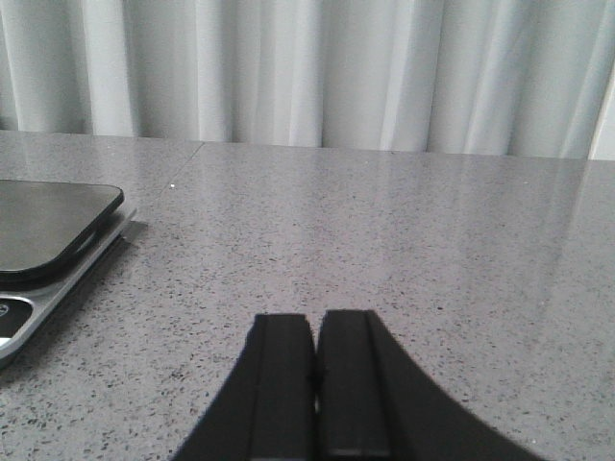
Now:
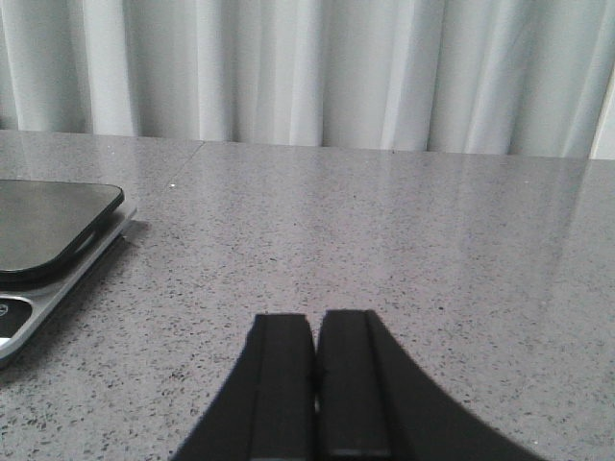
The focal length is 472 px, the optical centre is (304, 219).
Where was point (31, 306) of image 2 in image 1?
[31, 307]
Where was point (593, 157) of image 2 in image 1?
[592, 157]
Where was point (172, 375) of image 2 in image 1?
[172, 374]
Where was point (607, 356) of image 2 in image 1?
[605, 356]
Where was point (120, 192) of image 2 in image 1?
[120, 193]
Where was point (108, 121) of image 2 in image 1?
[107, 122]
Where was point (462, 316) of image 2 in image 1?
[461, 316]
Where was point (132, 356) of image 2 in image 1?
[131, 356]
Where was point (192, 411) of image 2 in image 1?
[192, 411]
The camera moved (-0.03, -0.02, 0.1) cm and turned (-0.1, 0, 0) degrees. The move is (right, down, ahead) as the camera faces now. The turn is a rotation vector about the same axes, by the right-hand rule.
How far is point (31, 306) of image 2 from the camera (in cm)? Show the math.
Match in image 1: (31, 307)
Lens distortion: small
Corrected for the turn = (31, 307) rotated by (0.1, 0, 0) degrees = (31, 306)
Shift in x = 31 − 31 = 0 px, too small to triangulate
Depth by eye ≈ 25.6 cm
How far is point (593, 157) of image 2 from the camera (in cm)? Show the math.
Match in image 1: (592, 157)
Lens distortion: small
Corrected for the turn = (592, 157) rotated by (0.1, 0, 0) degrees = (592, 156)
Shift in x = 592 − 593 = -1 px, too small to triangulate
Depth by eye ≈ 70.7 cm
